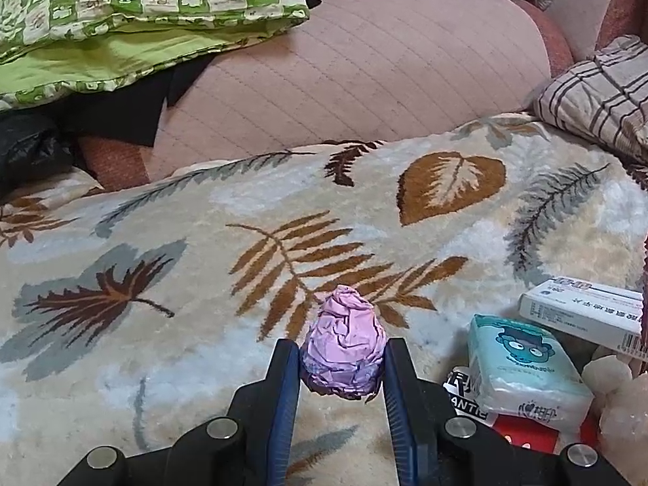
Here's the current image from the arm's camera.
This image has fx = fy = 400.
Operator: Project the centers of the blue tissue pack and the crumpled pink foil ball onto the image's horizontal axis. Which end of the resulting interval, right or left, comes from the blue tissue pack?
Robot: right
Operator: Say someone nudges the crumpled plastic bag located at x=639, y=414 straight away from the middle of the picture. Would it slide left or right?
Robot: right
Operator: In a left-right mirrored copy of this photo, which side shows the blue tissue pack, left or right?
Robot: left
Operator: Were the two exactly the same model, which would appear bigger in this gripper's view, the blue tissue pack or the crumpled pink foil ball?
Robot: the crumpled pink foil ball
